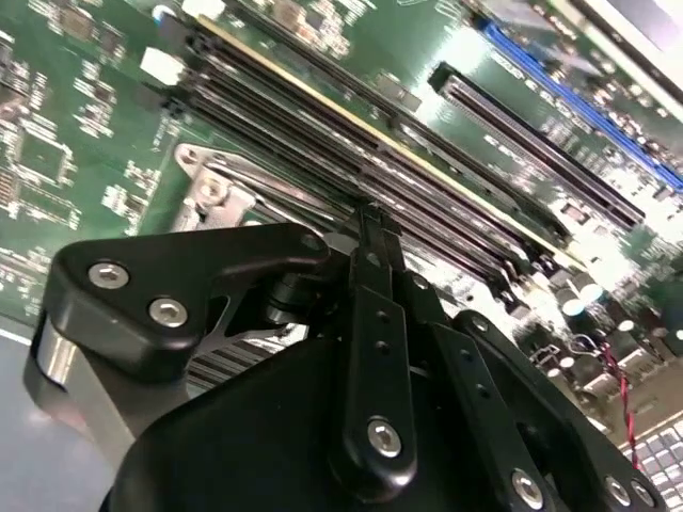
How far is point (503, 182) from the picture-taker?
15.0 centimetres

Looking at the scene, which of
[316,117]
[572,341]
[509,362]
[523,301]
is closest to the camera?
[509,362]

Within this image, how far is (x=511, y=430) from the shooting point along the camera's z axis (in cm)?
7.7

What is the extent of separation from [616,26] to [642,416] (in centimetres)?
17.7

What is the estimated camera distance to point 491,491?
0.063 meters

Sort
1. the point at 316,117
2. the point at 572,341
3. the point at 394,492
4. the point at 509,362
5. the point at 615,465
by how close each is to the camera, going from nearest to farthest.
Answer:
1. the point at 394,492
2. the point at 615,465
3. the point at 509,362
4. the point at 316,117
5. the point at 572,341

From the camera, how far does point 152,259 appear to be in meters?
0.081

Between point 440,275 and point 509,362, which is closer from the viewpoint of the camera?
point 509,362

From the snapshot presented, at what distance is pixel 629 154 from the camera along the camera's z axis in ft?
0.467

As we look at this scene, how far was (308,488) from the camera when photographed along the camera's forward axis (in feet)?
0.195

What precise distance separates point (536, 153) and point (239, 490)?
0.129 metres

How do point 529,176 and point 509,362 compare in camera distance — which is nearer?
point 509,362

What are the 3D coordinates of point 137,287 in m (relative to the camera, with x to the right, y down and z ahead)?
(-0.035, 0.006, 0.074)

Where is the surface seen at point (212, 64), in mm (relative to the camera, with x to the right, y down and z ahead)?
(-39, -57, 128)

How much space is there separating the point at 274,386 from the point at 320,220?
0.303ft

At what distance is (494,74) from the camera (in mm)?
132

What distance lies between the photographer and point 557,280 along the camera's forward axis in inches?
6.01

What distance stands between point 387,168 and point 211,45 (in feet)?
0.219

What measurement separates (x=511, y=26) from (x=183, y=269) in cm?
9.0

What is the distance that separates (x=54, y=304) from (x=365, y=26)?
4.30 inches

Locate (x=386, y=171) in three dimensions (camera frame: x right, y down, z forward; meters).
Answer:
(0.016, -0.028, 0.148)

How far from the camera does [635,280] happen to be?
0.572 ft

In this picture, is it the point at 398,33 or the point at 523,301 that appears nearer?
the point at 398,33
